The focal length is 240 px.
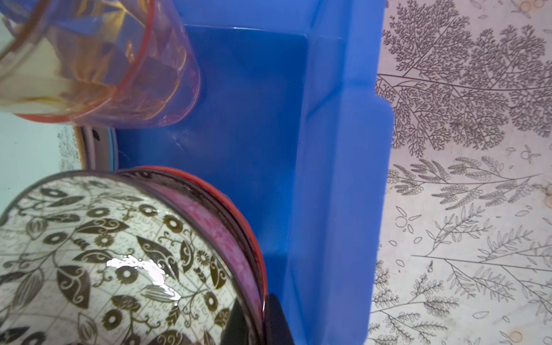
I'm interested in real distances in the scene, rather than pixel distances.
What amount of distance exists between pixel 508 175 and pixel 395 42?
122mm

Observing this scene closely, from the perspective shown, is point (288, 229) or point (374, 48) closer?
point (374, 48)

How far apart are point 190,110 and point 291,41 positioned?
0.087m

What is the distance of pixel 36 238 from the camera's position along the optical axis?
3.66 inches

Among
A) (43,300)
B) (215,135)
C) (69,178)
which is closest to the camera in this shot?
(69,178)

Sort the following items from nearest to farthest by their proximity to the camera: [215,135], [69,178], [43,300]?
[69,178], [43,300], [215,135]

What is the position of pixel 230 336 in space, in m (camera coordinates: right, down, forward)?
(-0.014, 0.046, 0.071)

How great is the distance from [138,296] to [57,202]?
66 mm

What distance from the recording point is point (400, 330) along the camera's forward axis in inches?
7.65

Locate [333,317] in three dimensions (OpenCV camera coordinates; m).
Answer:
(0.021, 0.050, 0.091)

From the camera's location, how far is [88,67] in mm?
69

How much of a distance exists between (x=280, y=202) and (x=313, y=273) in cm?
8.3

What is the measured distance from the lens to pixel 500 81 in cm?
18.7

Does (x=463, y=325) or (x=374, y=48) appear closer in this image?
(x=374, y=48)

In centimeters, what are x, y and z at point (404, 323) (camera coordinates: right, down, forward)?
(9.8, 10.8, 19.4)

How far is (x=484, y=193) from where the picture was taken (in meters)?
0.190

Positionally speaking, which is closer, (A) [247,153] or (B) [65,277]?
(B) [65,277]

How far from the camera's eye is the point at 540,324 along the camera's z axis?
195 mm

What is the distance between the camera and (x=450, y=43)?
18.5 centimetres

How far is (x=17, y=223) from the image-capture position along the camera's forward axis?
0.276 feet

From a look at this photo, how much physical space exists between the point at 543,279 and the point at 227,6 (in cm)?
28.8

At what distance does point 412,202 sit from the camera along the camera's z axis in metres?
0.190
